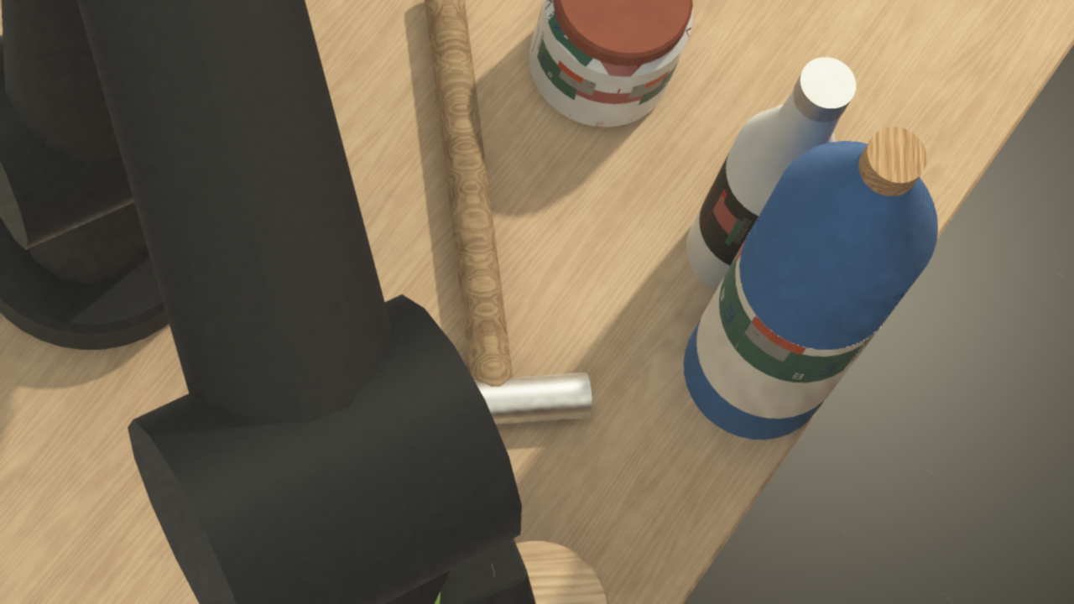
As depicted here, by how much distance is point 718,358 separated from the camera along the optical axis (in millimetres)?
1428

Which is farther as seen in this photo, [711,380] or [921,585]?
[921,585]

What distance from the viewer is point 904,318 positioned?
2229 mm

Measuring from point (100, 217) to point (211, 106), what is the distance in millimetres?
469

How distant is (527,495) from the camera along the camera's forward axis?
4.786ft

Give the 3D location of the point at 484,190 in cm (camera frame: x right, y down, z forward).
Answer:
(-3.1, -6.7, 150.1)

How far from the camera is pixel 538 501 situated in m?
1.458

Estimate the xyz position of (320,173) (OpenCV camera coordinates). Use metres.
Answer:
(-0.079, -0.047, 0.915)

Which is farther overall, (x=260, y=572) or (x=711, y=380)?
(x=711, y=380)

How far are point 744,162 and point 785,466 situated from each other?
0.803 m

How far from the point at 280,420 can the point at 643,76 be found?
61.5 centimetres

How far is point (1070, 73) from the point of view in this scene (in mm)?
2345

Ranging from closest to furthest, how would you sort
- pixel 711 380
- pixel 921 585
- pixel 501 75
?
pixel 711 380, pixel 501 75, pixel 921 585

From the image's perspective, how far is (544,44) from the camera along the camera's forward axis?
4.949 ft

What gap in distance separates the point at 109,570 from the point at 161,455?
51.2cm

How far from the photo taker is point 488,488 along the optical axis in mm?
938

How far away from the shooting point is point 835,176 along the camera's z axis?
1.253 metres

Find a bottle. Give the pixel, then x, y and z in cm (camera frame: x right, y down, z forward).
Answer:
[812,283], at (14.1, -0.9, 127.9)
